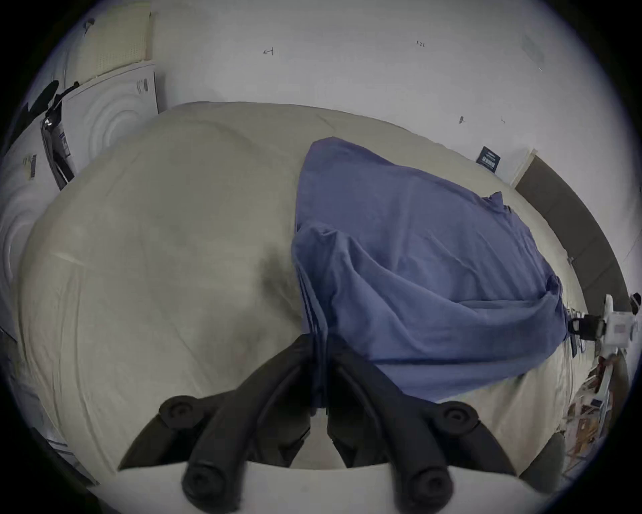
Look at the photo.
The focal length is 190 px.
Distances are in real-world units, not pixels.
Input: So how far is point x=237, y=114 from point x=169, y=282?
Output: around 0.558 m
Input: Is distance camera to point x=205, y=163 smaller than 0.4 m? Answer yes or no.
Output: yes
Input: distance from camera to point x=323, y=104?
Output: around 0.683 m
